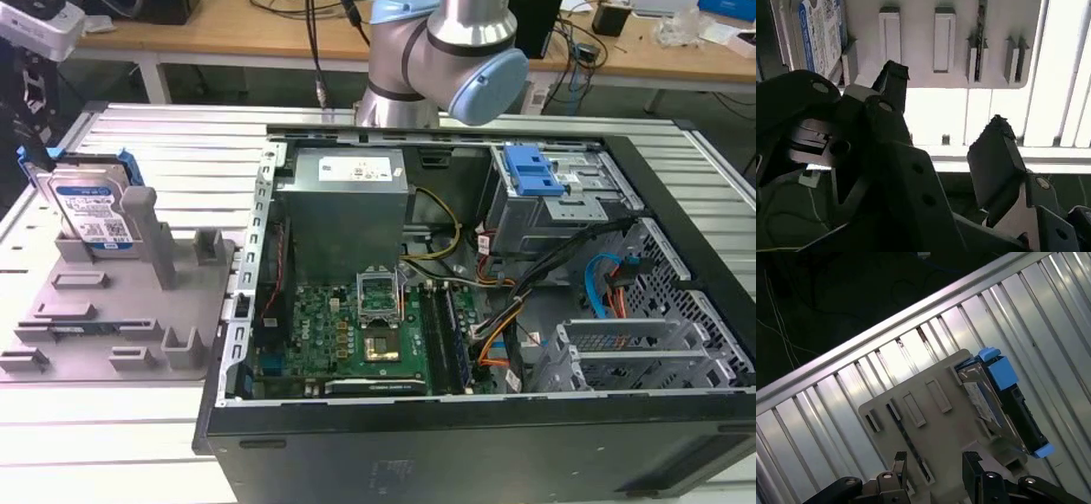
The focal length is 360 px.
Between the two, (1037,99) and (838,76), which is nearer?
(838,76)

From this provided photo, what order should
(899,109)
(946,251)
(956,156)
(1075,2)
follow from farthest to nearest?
(956,156), (1075,2), (899,109), (946,251)

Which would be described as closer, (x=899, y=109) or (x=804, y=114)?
(x=804, y=114)

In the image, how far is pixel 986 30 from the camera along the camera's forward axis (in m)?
0.321

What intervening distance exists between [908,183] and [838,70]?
0.750 feet

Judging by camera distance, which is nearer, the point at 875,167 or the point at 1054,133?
the point at 875,167

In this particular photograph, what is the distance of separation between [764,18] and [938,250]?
15.0 centimetres

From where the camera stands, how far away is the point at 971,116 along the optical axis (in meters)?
0.377

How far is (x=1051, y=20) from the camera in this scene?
324mm

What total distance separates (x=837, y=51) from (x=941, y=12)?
3.66 inches

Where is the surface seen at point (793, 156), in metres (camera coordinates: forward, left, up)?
(0.102, 0.037, -0.009)

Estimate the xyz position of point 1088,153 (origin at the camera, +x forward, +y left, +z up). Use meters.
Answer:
(0.398, -0.181, -0.030)

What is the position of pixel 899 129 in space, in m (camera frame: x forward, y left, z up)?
(0.105, 0.007, -0.001)

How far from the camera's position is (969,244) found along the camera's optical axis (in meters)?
0.082

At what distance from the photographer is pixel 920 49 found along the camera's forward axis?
1.085ft

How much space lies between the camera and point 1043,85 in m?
0.358

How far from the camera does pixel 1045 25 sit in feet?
1.070

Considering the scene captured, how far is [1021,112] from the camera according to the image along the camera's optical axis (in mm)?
375

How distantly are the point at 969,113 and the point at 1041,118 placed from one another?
75 mm

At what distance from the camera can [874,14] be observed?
314mm

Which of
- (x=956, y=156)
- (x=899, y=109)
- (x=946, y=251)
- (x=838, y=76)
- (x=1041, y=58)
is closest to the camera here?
(x=946, y=251)

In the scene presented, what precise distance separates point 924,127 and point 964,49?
0.318ft
